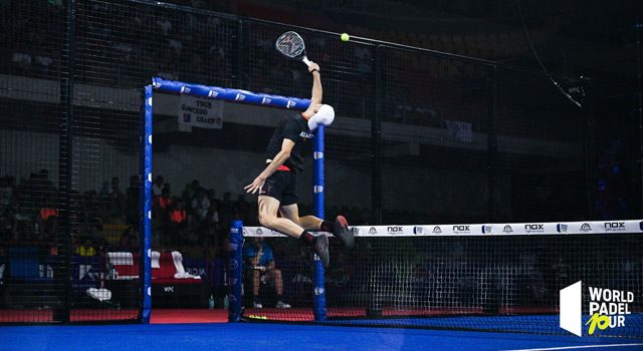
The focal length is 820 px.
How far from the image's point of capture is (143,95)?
1136 centimetres

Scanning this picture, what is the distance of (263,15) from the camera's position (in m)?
23.1

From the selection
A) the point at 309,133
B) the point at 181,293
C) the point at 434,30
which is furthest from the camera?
the point at 434,30

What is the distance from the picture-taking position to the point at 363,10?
25516mm

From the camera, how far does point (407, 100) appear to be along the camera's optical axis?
2084 centimetres

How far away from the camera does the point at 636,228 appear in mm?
8773

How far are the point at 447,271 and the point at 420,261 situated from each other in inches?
49.6

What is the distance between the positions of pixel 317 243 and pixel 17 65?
10.7 meters

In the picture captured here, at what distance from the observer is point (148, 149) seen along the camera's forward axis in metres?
11.3

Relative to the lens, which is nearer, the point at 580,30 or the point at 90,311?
the point at 90,311

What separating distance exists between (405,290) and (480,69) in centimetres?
1039

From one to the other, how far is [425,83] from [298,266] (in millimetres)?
5931

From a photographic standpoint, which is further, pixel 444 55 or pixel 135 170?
pixel 135 170

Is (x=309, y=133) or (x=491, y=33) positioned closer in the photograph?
(x=309, y=133)

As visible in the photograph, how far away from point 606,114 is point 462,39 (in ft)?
31.3

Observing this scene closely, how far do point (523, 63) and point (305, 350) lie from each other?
19776mm

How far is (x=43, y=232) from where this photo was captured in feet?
51.4

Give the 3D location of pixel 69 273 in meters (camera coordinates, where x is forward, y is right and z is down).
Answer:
(10.68, -3.29, 1.28)

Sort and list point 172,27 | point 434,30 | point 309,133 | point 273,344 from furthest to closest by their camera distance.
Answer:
point 434,30
point 172,27
point 309,133
point 273,344

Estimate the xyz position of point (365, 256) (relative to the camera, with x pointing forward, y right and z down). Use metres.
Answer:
(17.19, 0.92, 1.70)

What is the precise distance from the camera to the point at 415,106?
842 inches

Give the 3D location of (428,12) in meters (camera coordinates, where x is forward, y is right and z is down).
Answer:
(26.48, 3.47, -5.29)

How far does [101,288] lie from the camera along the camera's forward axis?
1424cm
